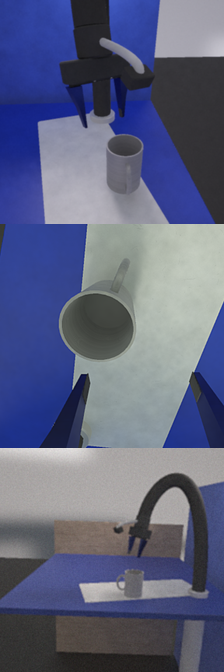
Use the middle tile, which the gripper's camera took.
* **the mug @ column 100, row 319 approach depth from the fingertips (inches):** 6.3
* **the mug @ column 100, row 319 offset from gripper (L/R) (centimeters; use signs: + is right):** -5.6
